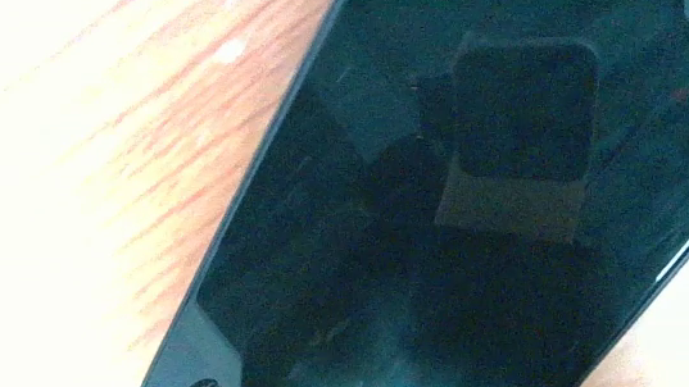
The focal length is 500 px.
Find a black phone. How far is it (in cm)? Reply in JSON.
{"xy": [524, 115], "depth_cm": 8.1}
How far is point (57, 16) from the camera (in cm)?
10.1
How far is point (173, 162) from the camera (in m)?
0.104
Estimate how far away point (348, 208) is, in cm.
9.0
